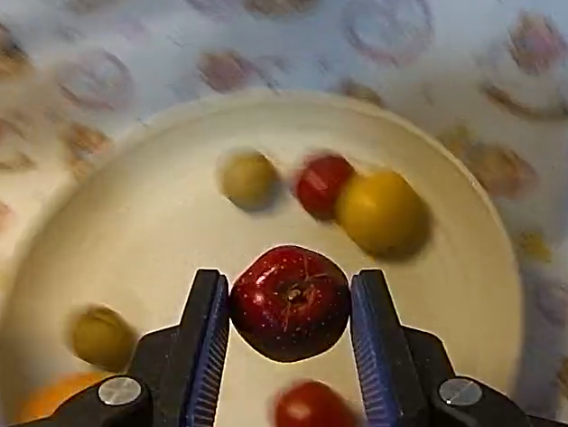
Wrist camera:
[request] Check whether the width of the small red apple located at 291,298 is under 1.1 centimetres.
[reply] no
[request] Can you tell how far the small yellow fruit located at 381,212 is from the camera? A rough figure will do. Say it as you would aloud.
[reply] twenty centimetres
